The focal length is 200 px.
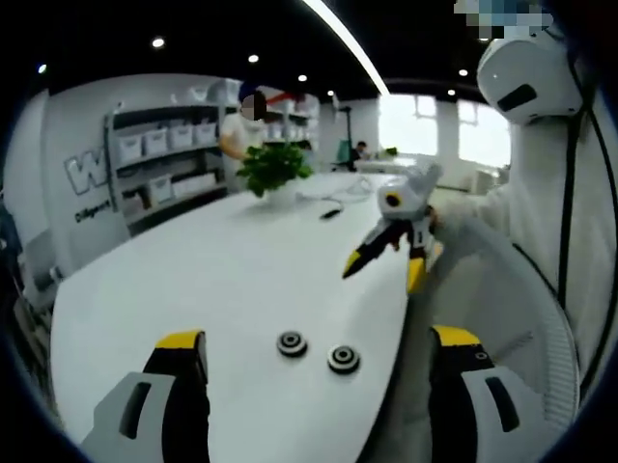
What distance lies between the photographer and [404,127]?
4254mm

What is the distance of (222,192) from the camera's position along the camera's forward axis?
289.8cm

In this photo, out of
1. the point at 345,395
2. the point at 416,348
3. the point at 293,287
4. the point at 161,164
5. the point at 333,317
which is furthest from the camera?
the point at 161,164

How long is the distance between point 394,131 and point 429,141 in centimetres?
91.8

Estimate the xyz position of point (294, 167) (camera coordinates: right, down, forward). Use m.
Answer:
(-0.086, -0.308, 0.866)

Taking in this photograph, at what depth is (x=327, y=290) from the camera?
0.404 m

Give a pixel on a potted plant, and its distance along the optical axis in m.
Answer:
(272, 170), 0.843 m

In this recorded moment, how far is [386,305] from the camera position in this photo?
35.0 centimetres

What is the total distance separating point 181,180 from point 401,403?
2.793 meters

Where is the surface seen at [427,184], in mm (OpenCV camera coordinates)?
(179, -84, 285)

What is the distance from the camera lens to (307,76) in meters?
3.759

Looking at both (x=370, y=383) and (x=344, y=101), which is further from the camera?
(x=344, y=101)

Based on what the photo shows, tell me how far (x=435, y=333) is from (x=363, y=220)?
68.2 centimetres

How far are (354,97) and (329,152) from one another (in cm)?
174.6

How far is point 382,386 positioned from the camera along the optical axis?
0.676 feet

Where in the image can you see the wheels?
(293,344)

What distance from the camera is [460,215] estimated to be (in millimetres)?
297

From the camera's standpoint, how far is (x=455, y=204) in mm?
312

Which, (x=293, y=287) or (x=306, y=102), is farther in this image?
(x=306, y=102)
